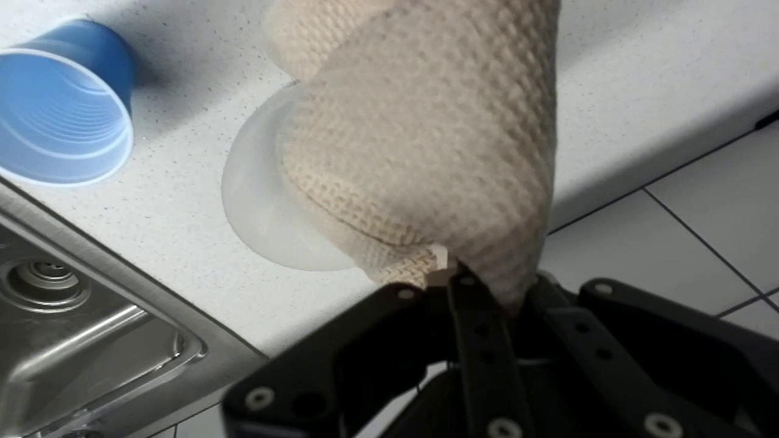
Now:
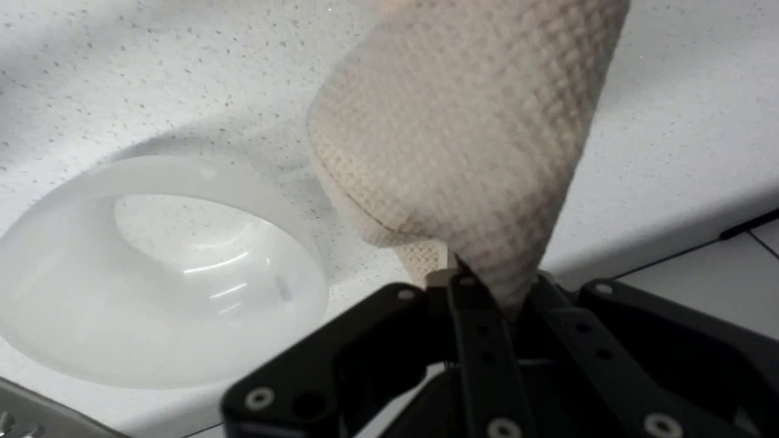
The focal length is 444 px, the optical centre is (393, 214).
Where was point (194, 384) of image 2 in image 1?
[343, 268]
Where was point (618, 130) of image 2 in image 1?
[654, 31]
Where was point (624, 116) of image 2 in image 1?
[657, 18]
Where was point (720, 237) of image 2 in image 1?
[756, 127]
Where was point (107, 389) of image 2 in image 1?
[256, 308]
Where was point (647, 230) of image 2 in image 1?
[688, 126]
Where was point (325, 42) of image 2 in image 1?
out of view
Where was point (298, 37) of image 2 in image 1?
out of view
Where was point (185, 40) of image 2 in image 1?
out of view
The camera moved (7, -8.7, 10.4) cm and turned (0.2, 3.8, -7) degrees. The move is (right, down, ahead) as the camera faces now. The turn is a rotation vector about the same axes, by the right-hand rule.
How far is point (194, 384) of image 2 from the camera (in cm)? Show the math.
Match in image 1: (343, 268)
Lens distortion: small
Without the rotation = (343, 268) rotated by (-0.2, -3.8, 7) degrees = (307, 262)
Shift in y = 262 - 384 = -122 px
Pixels from centre = 262 - 214 = 48 px
Depth = (focal length * move down - pixels from centre * move ahead) / shift = (444 * (-8.7) - 48 * 10.4) / (-122) = (-3862.8 - 499.2) / (-122) = -4362 / (-122) = 35.8 cm
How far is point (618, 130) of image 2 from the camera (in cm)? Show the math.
Match in image 1: (654, 31)
Lens distortion: small
Without the rotation = (654, 31) rotated by (-0.2, -3.8, 7) degrees = (635, 70)
Shift in y = 70 - 130 = -60 px
Pixels from centre = 70 - 214 = -144 px
Depth = (focal length * move down - pixels from centre * move ahead) / shift = (444 * (-8.7) - (-144) * 10.4) / (-60) = (-3862.8 - (-1497.6)) / (-60) = -2365.2 / (-60) = 39.4 cm
